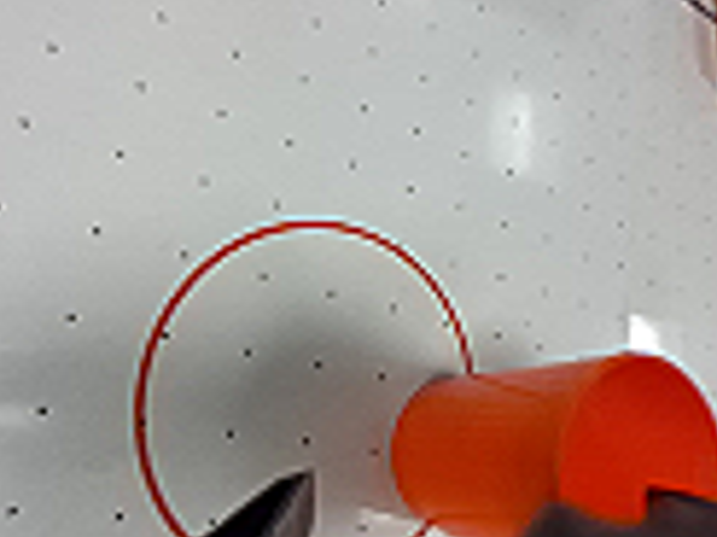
which farther the spot at pixel (562, 113) vs the orange bowl at (556, 446) ... The spot at pixel (562, 113)
the spot at pixel (329, 294) or the spot at pixel (67, 107) in front ... The spot at pixel (67, 107)
Euclidean the spot at pixel (562, 113)–the orange bowl at (556, 446) ... 19.4 centimeters
measured distance the spot at pixel (684, 329) to the spot at pixel (201, 183) ... 25.8 centimeters
the spot at pixel (201, 183) z-depth ... 17.5 centimeters
farther from camera (the spot at pixel (177, 125) vs the spot at pixel (585, 90)) ... The spot at pixel (585, 90)
distance the spot at pixel (67, 107) to the spot at pixel (329, 294) ... 10.0 centimeters
